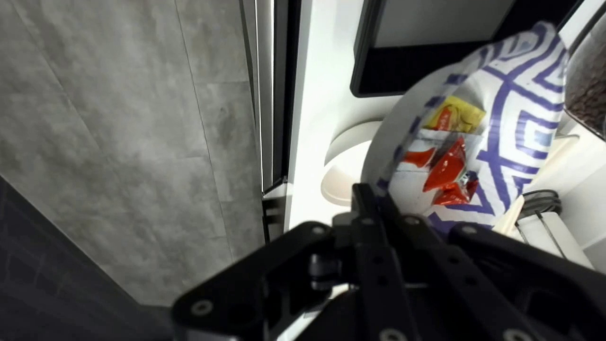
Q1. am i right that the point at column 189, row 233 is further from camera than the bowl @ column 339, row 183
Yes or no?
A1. Yes

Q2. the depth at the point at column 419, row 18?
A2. 30.1 centimetres

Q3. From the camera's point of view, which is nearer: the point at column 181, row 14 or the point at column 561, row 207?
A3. The point at column 561, row 207

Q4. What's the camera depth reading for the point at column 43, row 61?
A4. 118.2 centimetres

